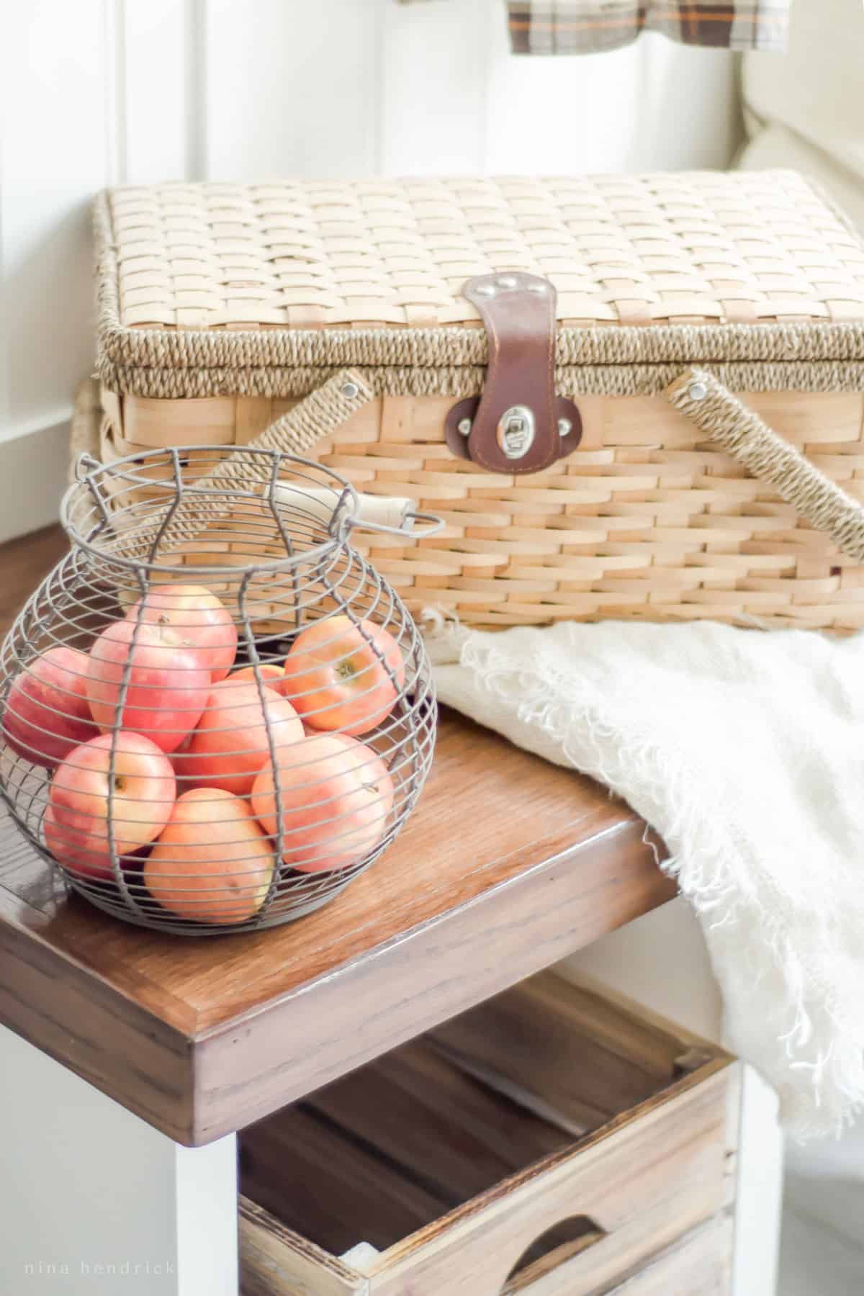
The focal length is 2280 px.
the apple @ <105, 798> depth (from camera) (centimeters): 112
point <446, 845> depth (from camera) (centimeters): 128
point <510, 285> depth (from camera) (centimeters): 139
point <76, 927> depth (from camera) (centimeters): 119
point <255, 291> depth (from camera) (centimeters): 137
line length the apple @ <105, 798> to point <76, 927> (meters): 0.10
